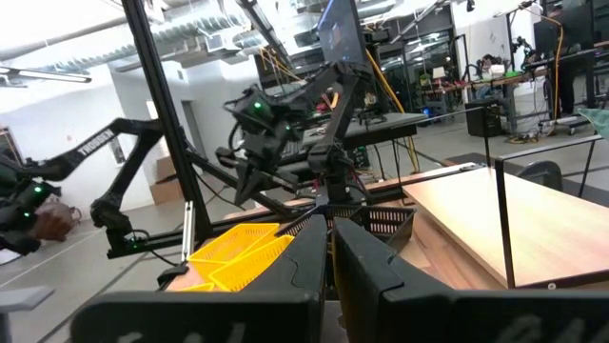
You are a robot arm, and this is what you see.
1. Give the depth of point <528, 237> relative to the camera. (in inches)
~15.9 inches
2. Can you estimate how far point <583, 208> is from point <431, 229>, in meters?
~0.216 meters
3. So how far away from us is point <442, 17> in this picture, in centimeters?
~429.4 centimeters
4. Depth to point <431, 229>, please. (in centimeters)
~56.6 centimeters
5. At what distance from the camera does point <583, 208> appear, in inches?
~17.2 inches
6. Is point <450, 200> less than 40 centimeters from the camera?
nope
